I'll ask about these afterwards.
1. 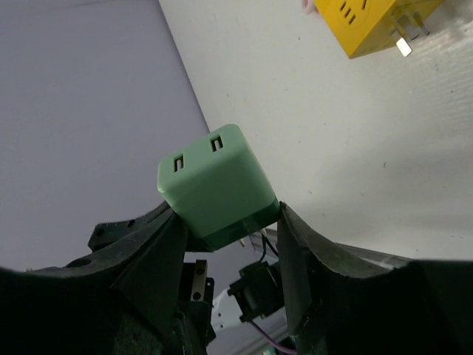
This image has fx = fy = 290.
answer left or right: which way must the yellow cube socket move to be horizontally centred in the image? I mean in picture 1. left
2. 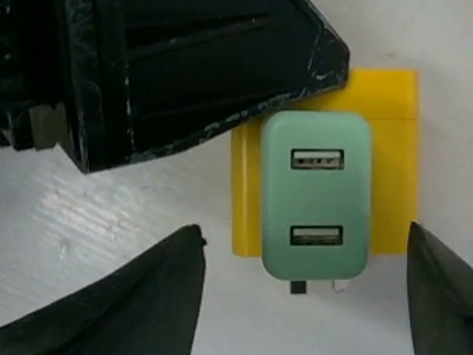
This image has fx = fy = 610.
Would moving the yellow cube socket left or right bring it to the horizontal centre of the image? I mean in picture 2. left
